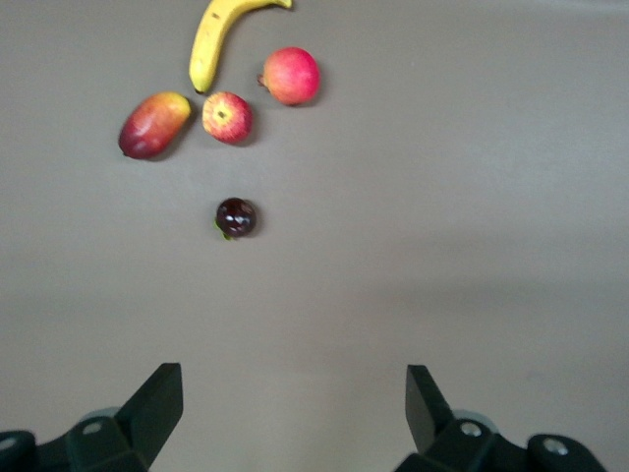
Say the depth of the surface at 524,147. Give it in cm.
approx. 57.5cm
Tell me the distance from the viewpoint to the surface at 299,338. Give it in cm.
approx. 62.4cm
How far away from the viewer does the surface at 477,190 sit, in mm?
approx. 585mm
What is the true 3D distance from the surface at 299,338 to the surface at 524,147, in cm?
approx. 46.0cm
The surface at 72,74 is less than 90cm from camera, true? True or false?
true
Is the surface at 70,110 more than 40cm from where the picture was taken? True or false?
true
